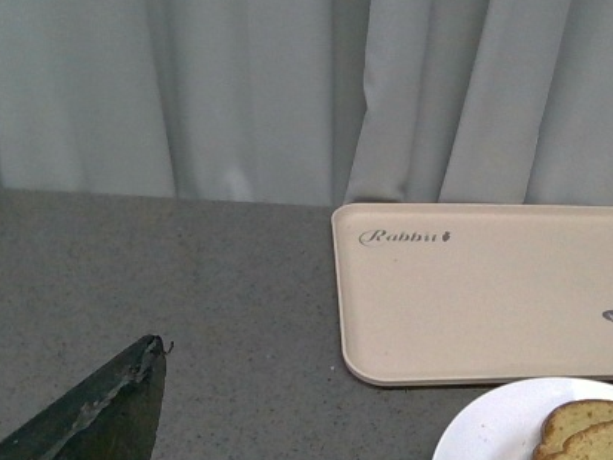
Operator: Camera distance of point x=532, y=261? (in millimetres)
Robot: 607mm
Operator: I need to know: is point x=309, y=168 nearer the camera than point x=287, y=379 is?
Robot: No
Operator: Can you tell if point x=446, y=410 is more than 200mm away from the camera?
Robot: Yes
